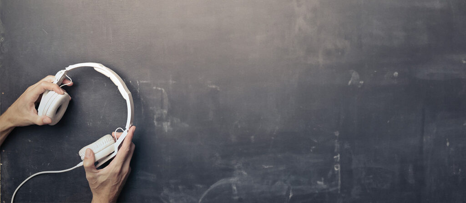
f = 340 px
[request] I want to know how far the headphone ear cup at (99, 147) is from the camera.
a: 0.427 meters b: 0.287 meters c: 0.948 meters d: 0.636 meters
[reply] d
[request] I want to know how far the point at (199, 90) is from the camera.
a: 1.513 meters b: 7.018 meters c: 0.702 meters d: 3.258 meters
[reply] c
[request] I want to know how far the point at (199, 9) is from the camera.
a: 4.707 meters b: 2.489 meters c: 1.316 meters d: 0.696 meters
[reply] d
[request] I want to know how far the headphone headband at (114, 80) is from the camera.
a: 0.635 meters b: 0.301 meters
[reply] a
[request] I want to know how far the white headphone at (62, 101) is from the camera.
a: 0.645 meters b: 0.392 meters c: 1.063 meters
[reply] a
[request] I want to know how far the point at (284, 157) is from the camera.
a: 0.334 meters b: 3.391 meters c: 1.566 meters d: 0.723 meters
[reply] d
